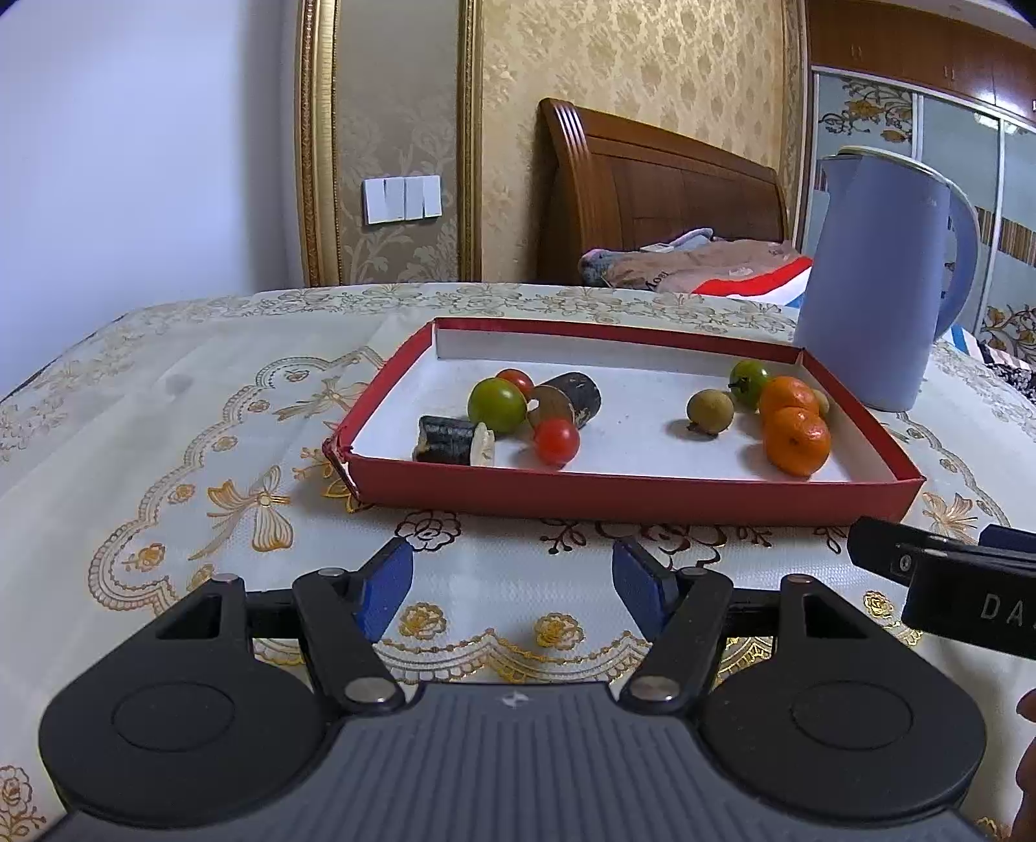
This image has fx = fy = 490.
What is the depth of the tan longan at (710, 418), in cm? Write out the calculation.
Physical size ≈ 3.1 cm
Edge pixels: (710, 388), (710, 436)
Apparent size = 436 − 388 = 48 px
Distance = focal length × physical size / apparent size = 490 × 3.1 / 48 = 31.6 cm
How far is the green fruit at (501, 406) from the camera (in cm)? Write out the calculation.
Physical size ≈ 3.6 cm
Edge pixels: (470, 392), (526, 418)
Apparent size = √((526 − 470)² + (418 − 392)²) = 62 px
Distance = focal length × physical size / apparent size = 490 × 3.6 / 62 = 28.5 cm
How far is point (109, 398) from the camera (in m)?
0.336
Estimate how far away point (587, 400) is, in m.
0.288
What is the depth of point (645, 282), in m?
1.039
